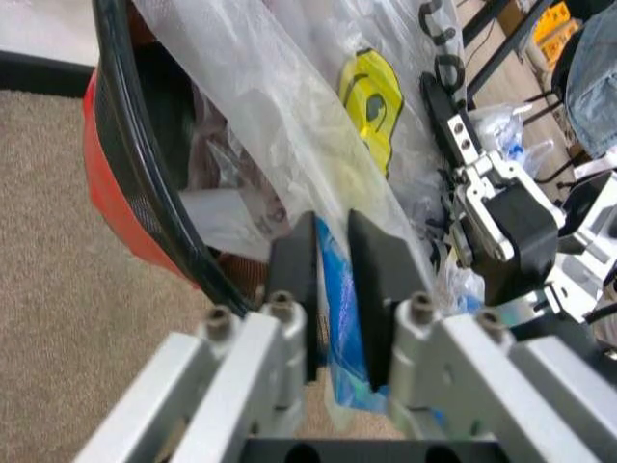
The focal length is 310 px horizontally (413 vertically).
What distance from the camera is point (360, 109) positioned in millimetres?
212

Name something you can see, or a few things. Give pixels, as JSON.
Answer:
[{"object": "trash bin", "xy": [136, 194]}]

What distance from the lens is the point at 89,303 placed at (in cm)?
41.7

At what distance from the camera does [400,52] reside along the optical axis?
0.233 metres

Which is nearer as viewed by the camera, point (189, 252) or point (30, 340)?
point (189, 252)

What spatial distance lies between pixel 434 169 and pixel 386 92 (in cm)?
6.1

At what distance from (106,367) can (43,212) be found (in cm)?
18.0

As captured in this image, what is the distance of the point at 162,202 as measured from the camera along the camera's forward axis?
0.110 m

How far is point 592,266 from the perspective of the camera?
19.2 centimetres

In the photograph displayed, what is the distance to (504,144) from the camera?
1191 mm

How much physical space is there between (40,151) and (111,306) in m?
0.195

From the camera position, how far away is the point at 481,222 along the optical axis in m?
0.197

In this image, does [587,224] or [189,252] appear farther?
[587,224]

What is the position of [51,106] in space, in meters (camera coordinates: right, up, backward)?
(-0.387, 0.144, -0.467)

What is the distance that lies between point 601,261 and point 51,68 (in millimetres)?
633

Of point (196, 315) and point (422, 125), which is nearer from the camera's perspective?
point (422, 125)

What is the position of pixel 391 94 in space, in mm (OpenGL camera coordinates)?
(59, 74, -219)

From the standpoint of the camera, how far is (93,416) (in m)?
0.380
